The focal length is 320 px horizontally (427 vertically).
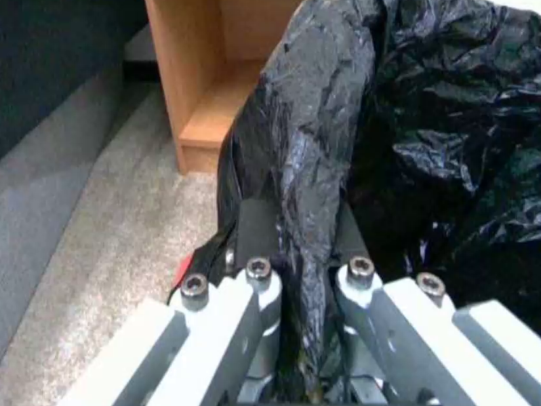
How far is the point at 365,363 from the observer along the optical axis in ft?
0.306

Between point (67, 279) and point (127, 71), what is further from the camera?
point (127, 71)

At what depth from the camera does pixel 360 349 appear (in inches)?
3.65

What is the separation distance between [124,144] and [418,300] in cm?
77.4

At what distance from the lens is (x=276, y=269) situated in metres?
0.101

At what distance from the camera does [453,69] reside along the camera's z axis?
0.549 feet

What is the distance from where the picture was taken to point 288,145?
107mm

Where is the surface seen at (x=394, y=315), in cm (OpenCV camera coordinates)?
(3.0, 2.0, 7.9)

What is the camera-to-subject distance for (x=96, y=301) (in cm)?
48.1

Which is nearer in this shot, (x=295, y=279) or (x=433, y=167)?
(x=295, y=279)

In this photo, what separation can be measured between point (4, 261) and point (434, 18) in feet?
1.758

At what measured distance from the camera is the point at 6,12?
0.354m

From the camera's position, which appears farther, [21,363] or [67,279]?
[67,279]

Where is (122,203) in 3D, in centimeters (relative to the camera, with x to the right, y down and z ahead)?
(-28.7, 0.0, 61.6)

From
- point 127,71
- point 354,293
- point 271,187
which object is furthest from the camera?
point 127,71

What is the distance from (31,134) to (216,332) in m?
0.539

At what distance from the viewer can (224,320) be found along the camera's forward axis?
77 millimetres

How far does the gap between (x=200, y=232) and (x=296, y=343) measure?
19.00 inches

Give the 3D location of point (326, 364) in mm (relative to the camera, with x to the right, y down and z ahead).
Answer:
(16, 34, 91)

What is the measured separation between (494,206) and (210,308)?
0.195 metres

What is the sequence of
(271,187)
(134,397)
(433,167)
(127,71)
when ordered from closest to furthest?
(134,397), (271,187), (433,167), (127,71)

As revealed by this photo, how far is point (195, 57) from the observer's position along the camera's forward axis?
66.1 centimetres

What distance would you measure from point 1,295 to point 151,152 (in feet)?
1.170
